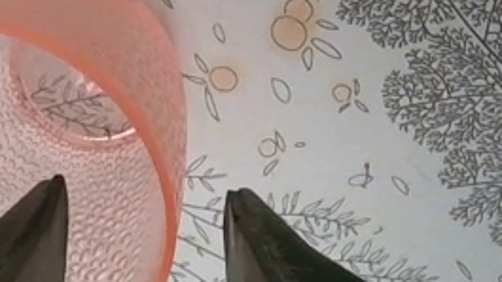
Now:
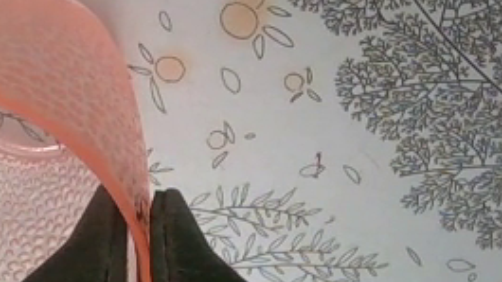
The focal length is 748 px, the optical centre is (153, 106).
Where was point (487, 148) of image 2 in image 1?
out of view
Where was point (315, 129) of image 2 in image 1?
[363, 139]
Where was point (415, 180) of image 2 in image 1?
[464, 193]
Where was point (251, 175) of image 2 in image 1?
[301, 183]
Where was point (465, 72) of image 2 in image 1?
out of view
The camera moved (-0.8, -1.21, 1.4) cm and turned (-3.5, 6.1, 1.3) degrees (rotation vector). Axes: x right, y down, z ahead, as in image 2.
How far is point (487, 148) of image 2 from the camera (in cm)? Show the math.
Match in image 1: out of view, so can't triangulate
Estimated depth ≈ 21.9 cm
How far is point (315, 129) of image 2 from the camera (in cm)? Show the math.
Match in image 1: (363, 139)
Lens distortion: small
Corrected for the turn = (363, 139) rotated by (3.5, -6.1, -1.3) degrees = (279, 89)
Shift in y = 89 - 129 = -40 px
Pixels from centre = 89 - 106 = -17 px
Depth = (focal length · move down - pixels from centre · move ahead) / shift = (748 · (-1.21) - (-17) · 1.4) / (-40) = (-905.08 - (-23.8)) / (-40) = -881.28 / (-40) = 22.0 cm
